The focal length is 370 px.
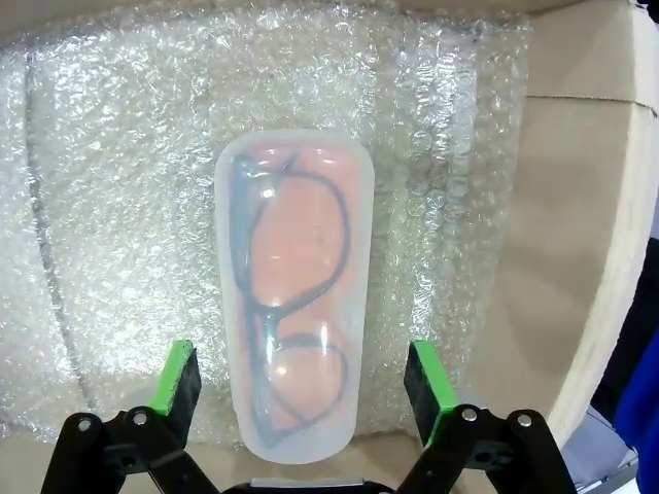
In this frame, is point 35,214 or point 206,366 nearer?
point 35,214

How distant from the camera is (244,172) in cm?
13.4

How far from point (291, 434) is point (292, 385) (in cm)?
3.2

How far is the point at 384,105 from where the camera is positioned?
0.477 ft

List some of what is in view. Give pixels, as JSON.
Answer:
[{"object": "pale pink oblong glasses case", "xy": [293, 298]}]

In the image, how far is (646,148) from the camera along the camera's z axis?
3.22 inches

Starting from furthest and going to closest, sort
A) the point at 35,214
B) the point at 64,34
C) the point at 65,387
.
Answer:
the point at 65,387
the point at 35,214
the point at 64,34

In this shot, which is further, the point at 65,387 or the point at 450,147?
the point at 65,387

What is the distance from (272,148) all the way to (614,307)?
0.136m

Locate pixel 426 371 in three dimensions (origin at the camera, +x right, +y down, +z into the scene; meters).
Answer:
(0.033, 0.040, 0.121)

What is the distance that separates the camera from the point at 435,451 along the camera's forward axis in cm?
8.4

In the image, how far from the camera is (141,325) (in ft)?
0.554

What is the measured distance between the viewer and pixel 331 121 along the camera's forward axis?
14.8cm

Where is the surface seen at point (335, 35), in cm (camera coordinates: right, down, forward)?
(0.2, -9.0, 13.6)

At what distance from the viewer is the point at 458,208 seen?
152mm

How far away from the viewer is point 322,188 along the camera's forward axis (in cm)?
14.0

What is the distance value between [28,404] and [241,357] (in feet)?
0.565

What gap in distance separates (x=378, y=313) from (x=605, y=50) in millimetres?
147
